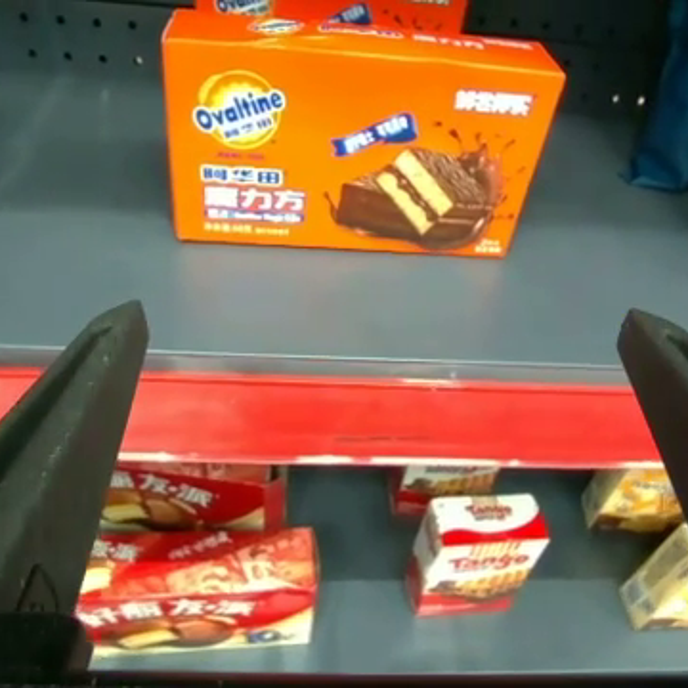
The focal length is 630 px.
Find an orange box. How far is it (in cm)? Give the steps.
Position in the image: (356, 132)
Opposite edges: (169, 124), (541, 145)
Size in the image = sqrt((541 - 169)^2 + (145 - 124)^2) = 373 px
Actual size: about 17.3 cm
Distance = focal length * actual size / size in the image = 630 * 17.3 / 373 = 29.2 cm
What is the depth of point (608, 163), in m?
0.44
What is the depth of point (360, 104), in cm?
28.0
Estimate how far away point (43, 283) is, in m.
0.29
